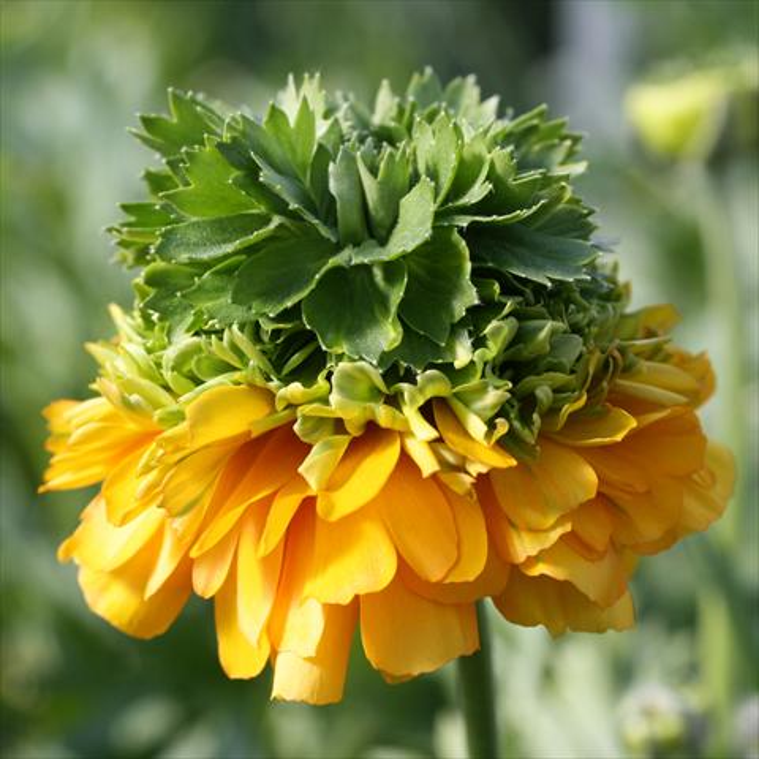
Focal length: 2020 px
The range from the camera to the orange flower at column 380, row 524 is 231 millimeters.
The camera depth at the green leaf at column 214, row 236 is 237 millimeters.
The yellow petal at column 290, row 595 appears at a camera distance of 233 millimeters.
The z-distance from the camera to the spot at pixel column 207, row 309 is 235 millimeters.
